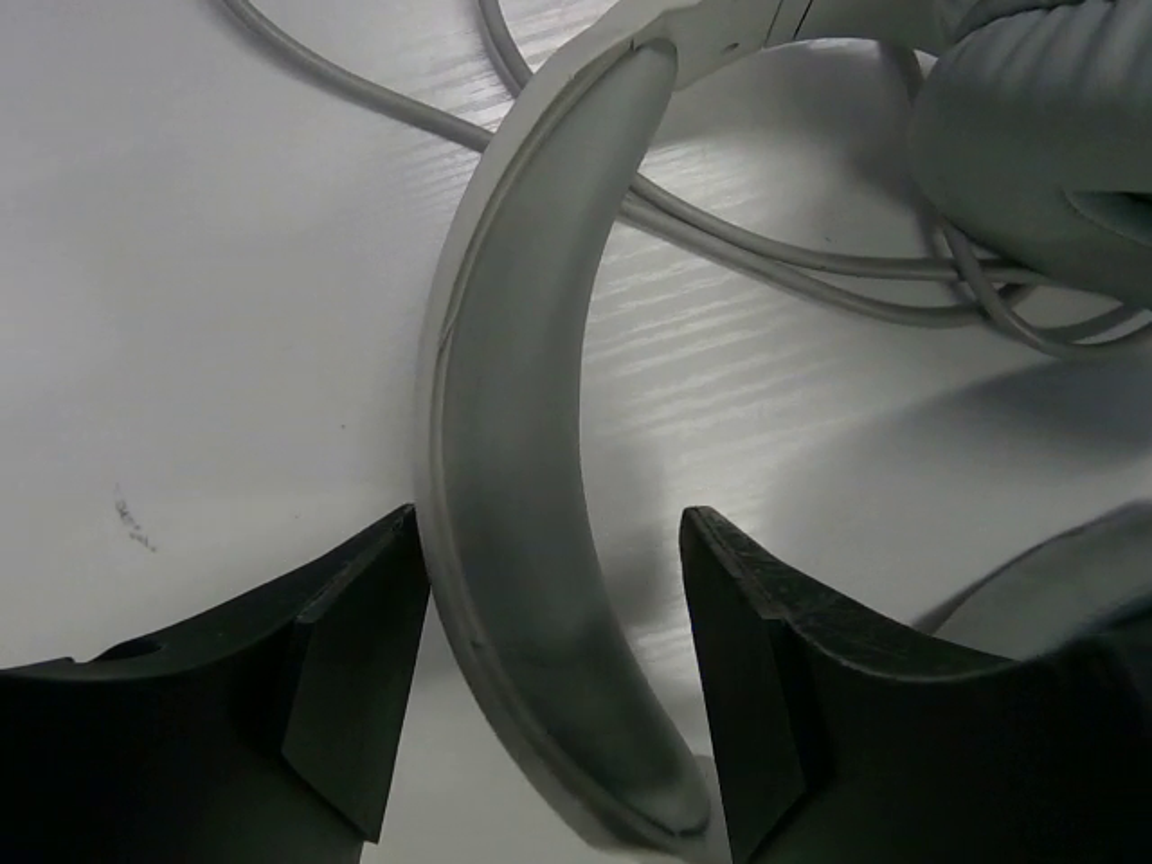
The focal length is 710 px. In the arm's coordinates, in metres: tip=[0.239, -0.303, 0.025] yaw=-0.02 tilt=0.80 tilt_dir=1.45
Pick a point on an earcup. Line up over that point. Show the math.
Earcup: at (1044, 144)
Where the gripper would land: (553, 518)
Gap right in the image ~ 0.074 m
Gap up in the image ~ 0.065 m
Image right, in the arm's axes = (cos(yaw), sin(yaw)) = (cos(-0.02), sin(-0.02)) = (1.000, -0.020)
Image up, in the arm's axes = (-sin(yaw), cos(yaw)) = (0.020, 1.000)
Move = gap right * image right + gap up * image up = 0.074 * (1.000, -0.020) + 0.065 * (0.020, 1.000) = (0.075, 0.064) m
Goal = tip + move = (0.239, -0.303) + (0.075, 0.064) = (0.314, -0.239) m
Distance to move = sqrt(0.075**2 + 0.064**2) = 0.099 m
Already lined up (within 0.02 m)? 0.099 >= 0.02, so no
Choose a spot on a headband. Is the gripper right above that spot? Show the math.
Headband: at (521, 360)
Where the gripper would land: (553, 518)
Gap right in the image ~ -0.007 m
Gap up in the image ~ 0.033 m
Image right, in the arm's axes = (cos(yaw), sin(yaw)) = (cos(-0.02), sin(-0.02)) = (1.000, -0.020)
Image up, in the arm's axes = (-sin(yaw), cos(yaw)) = (0.020, 1.000)
Move = gap right * image right + gap up * image up = -0.007 * (1.000, -0.020) + 0.033 * (0.020, 1.000) = (-0.006, 0.033) m
Goal = tip + move = (0.239, -0.303) + (-0.006, 0.033) = (0.233, -0.270) m
Distance to move = sqrt((-0.006)**2 + 0.033**2) = 0.034 m
Lined up (within 0.02 m)? 0.034 >= 0.02, so no
